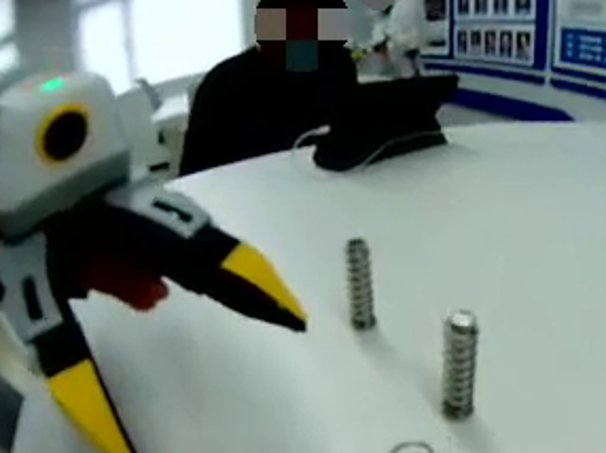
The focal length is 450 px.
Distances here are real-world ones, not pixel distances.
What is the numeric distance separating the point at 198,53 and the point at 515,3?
9.977 ft

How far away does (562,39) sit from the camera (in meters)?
2.309

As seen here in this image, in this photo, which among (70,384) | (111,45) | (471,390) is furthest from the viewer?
(111,45)

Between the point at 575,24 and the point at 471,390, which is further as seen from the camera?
the point at 575,24

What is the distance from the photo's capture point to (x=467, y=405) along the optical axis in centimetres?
18.9

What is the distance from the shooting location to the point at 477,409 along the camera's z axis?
0.193 metres

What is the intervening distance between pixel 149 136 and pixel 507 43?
352.0 cm

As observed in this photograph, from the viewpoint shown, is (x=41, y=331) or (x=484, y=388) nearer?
(x=41, y=331)

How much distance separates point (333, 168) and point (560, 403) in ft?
1.541

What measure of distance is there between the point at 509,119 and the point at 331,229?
10.119ft

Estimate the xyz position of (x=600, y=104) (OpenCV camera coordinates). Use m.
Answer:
(1.634, -0.836, 2.148)

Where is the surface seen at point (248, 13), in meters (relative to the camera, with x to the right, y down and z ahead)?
(-0.690, -2.261, 4.339)

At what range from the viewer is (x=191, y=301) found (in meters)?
0.343

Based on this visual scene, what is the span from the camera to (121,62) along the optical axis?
420.3 cm

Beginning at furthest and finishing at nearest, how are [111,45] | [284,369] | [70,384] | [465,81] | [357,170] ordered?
1. [111,45]
2. [465,81]
3. [357,170]
4. [284,369]
5. [70,384]

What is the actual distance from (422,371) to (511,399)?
0.052m

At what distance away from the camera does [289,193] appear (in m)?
0.546

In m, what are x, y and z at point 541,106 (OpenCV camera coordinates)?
(1.513, -0.900, 2.657)

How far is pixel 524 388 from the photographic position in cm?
20.0

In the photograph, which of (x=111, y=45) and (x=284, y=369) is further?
(x=111, y=45)

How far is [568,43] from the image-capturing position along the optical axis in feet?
7.435

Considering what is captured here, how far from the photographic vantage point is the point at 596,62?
2097 mm

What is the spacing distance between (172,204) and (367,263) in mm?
115
